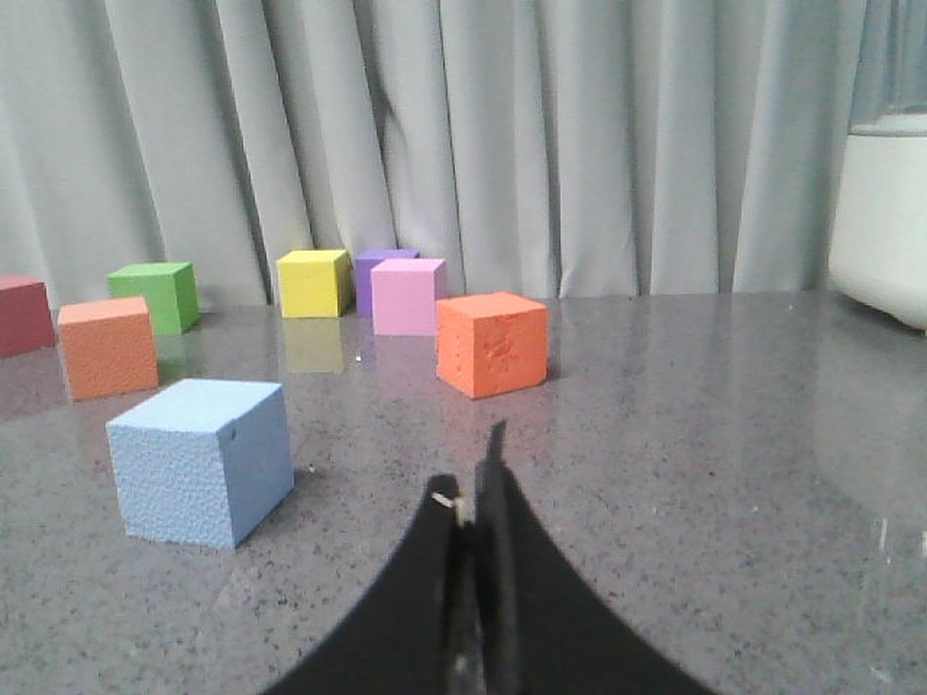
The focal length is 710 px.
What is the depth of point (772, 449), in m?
0.41
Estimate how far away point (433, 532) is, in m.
0.09
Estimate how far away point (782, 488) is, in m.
0.37
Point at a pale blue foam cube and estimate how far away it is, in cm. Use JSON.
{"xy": [200, 452], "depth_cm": 32.7}
